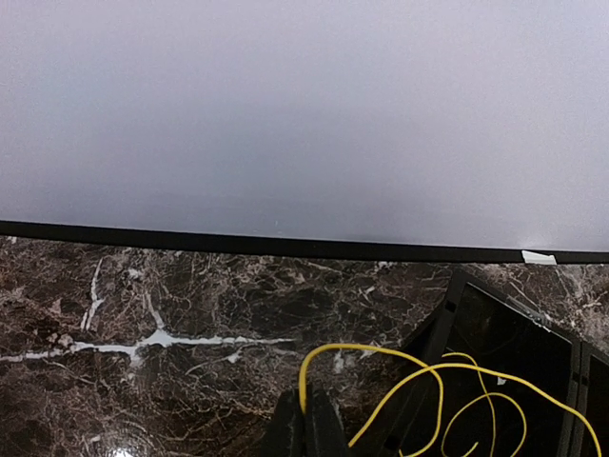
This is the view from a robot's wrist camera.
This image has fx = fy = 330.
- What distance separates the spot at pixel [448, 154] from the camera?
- 25.6 cm
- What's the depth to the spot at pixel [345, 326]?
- 25.0 cm
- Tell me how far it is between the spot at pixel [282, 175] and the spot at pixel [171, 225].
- 12.6 cm
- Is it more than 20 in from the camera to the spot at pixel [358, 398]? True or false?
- False
